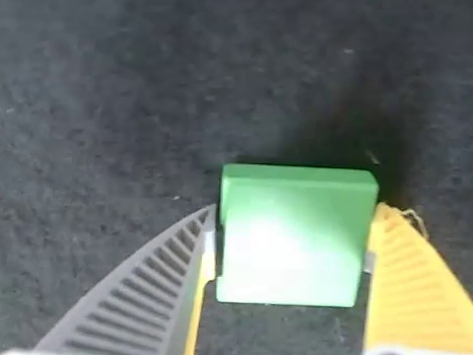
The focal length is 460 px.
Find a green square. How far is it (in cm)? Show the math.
Position in the image: (294, 221)
Edge pixels: (224, 232), (365, 239)
Size in the image = √((365 - 224)² + (239 - 232)²) = 141 px
Real size ≈ 3.9 cm
Depth = focal length · real size / size in the image = 460 · 3.9 / 141 = 12.7 cm
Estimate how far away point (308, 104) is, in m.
0.131
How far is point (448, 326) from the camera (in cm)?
8.7
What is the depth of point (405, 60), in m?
0.122
